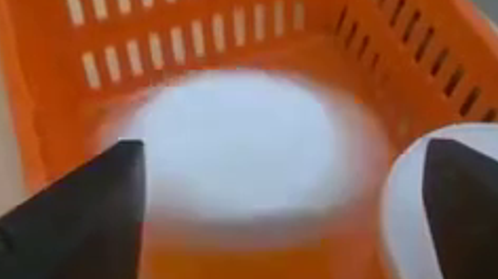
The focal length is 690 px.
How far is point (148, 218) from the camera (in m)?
0.124
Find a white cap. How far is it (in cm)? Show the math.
Pixel: (254, 138)
Edge pixels: (243, 70), (243, 246)
Apparent span = 246 − 70 = 176 px
True span ≈ 3.6 cm
Depth = focal length × true span ÷ apparent span = 690 × 3.6 ÷ 176 = 14.1 cm
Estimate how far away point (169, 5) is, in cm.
20.7
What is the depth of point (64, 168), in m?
0.161
